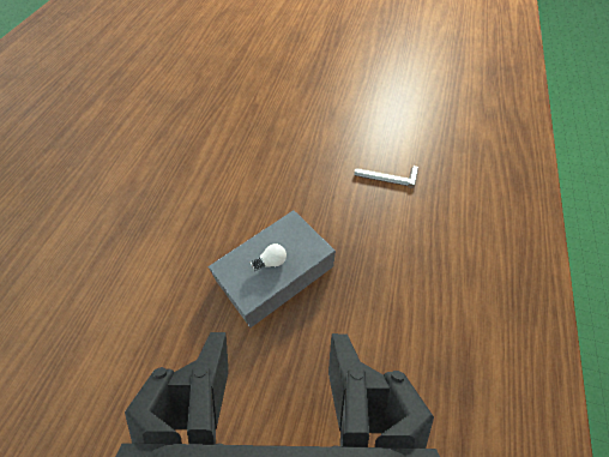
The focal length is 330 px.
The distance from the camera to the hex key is 16.2 in.
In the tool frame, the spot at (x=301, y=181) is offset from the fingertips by 1.1 in right, 0.8 in up and 12.3 in forward.
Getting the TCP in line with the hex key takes 5.4 in right and 1.1 in up.
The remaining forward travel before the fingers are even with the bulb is 6.5 in.
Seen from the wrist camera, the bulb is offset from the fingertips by 0.3 in left.
